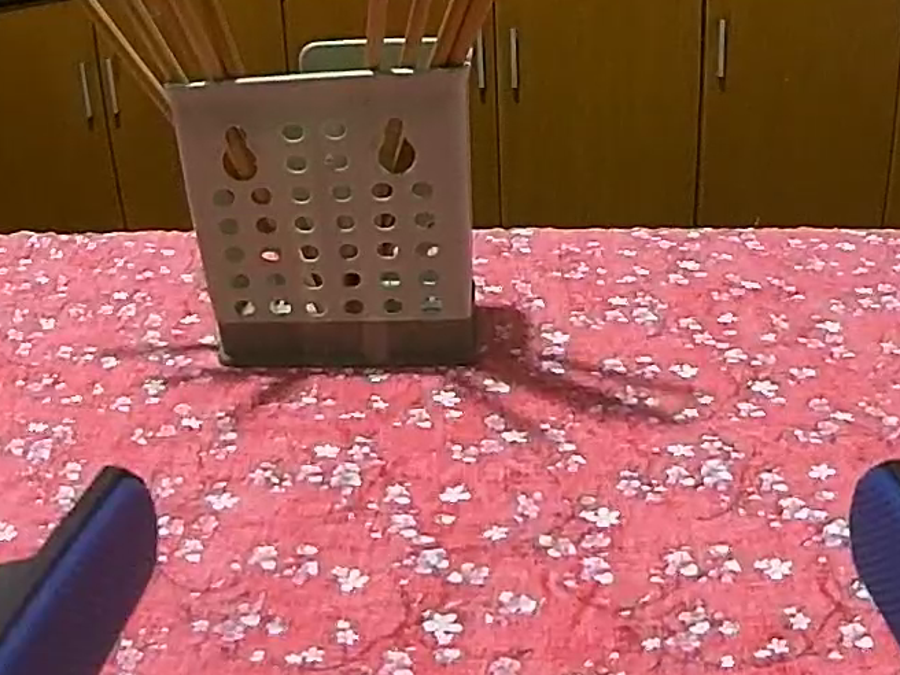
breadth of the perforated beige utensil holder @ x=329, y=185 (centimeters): 12.8
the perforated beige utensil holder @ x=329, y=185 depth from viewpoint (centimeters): 36.3
